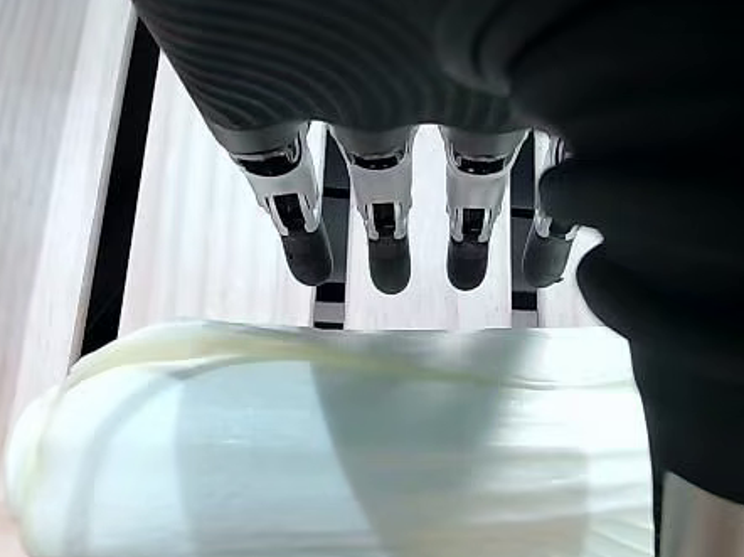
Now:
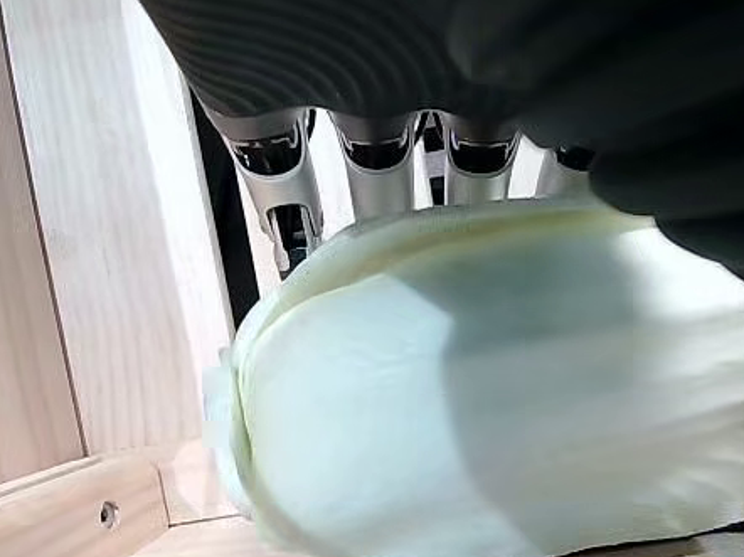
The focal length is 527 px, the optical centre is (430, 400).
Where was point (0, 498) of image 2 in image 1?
out of view
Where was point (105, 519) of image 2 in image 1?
out of view
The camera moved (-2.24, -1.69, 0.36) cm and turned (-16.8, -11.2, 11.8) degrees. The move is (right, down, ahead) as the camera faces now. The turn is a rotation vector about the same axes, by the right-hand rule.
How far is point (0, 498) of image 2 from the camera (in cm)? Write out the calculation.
In image 1: out of view, so can't triangulate
Depth by eye: about 16.1 cm
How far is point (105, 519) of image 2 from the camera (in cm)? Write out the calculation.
In image 1: out of view, so can't triangulate
Depth by eye: about 18.6 cm
